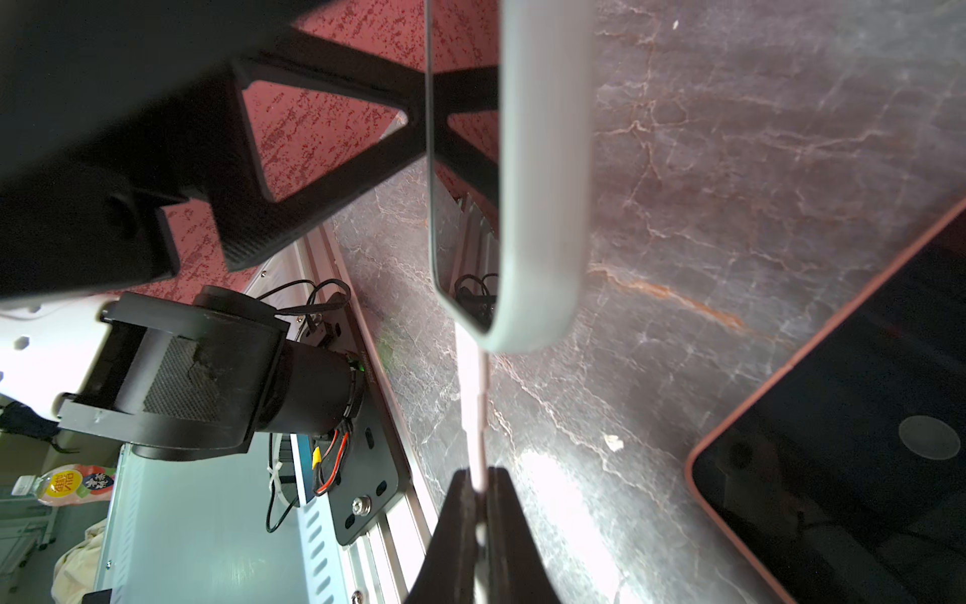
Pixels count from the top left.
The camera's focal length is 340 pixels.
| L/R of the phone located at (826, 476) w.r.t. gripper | Right |
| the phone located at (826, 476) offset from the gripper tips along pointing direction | 2 centimeters |
